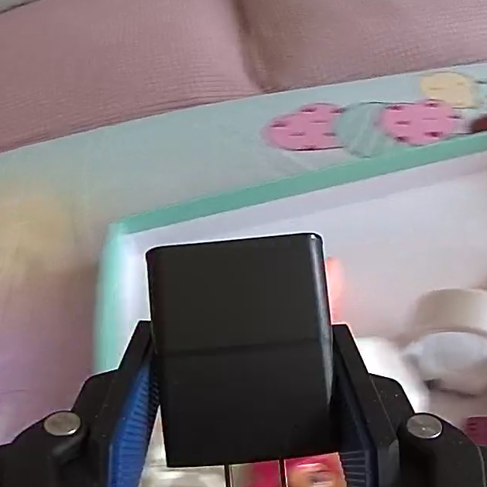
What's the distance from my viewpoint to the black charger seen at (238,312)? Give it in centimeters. ~10.2 centimeters
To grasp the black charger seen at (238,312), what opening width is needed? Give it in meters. ~0.038 meters
